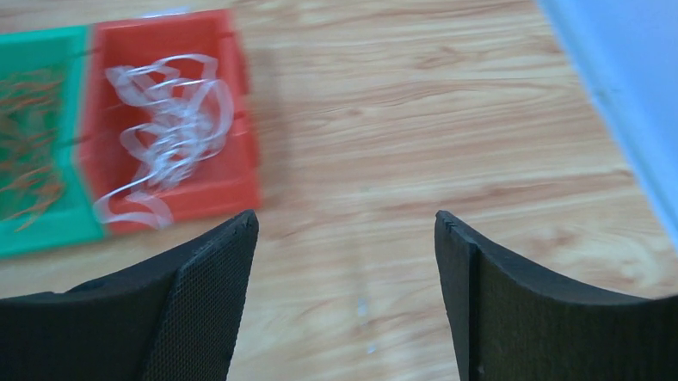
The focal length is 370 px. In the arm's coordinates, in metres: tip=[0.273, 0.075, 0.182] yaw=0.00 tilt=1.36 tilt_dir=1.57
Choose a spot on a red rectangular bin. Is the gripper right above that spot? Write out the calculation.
Red rectangular bin: at (132, 41)
Where the gripper would land: (347, 296)
Gap right in the image ≈ -0.199 m
Gap up in the image ≈ 0.206 m
Image right, in the arm's axes = (cos(yaw), sin(yaw)) = (cos(0.00), sin(0.00)) = (1.000, 0.000)
Image up, in the arm's axes = (-sin(yaw), cos(yaw)) = (0.000, 1.000)
Move = gap right * image right + gap up * image up = -0.199 * (1.000, 0.000) + 0.206 * (0.000, 1.000) = (-0.199, 0.206) m
Goal = tip + move = (0.273, 0.075) + (-0.199, 0.206) = (0.074, 0.281) m
Distance to move = sqrt((-0.199)^2 + 0.206^2) = 0.286 m
Lined up (within 0.02 m)? 0.286 >= 0.02, so no
